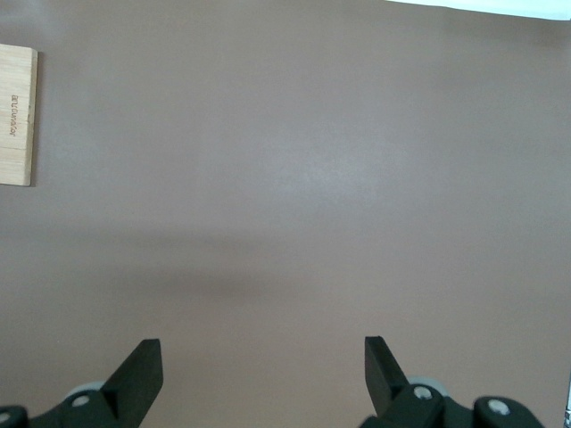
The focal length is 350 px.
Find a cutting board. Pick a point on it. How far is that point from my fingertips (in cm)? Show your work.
Where the fingertips would meet: at (264, 341), depth ~ 16.4 cm
Cutting board: at (18, 116), depth ~ 59.6 cm
Forward = object depth - fingertip depth = 59.6 - 16.4 = 43.2 cm
Right of the fingertips ~ -45.8 cm
Down from the fingertips ~ -23.3 cm
Total distance = sqrt(forward**2 + right**2 + down**2) = sqrt(43.2**2 + (-45.8)**2 + (-23.3)**2) = 67.1 cm
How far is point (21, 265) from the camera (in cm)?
62.3
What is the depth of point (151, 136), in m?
0.619
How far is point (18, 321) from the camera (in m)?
0.628
